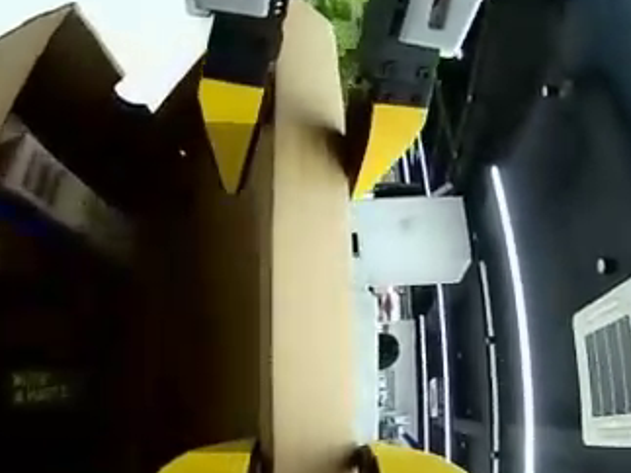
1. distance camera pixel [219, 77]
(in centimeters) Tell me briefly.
It's about 12.0 cm away.
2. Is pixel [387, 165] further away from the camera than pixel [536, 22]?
No
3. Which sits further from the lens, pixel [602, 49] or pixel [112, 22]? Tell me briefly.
Pixel [602, 49], by depth.
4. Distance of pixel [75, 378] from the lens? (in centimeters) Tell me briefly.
18.6 cm, roughly.
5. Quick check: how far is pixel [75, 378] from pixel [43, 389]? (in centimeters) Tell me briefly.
The distance is about 2.7 cm.
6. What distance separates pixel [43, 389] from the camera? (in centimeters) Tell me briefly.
Approximately 16.0 cm.
